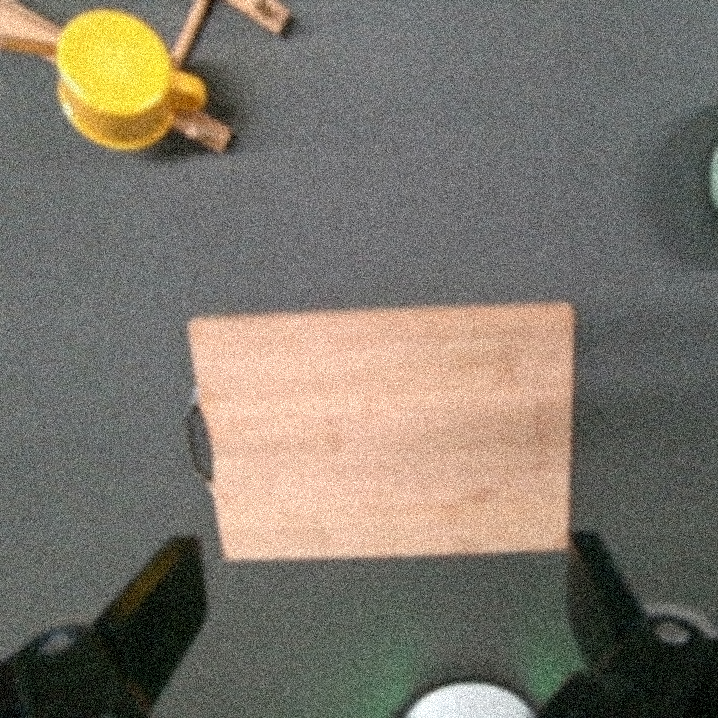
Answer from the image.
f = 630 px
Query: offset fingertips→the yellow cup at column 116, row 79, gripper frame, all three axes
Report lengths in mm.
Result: Left 187 mm / up 206 mm / forward 248 mm
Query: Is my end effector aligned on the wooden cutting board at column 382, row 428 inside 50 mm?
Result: No
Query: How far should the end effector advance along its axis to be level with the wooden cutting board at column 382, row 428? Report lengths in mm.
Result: Approx. 394 mm
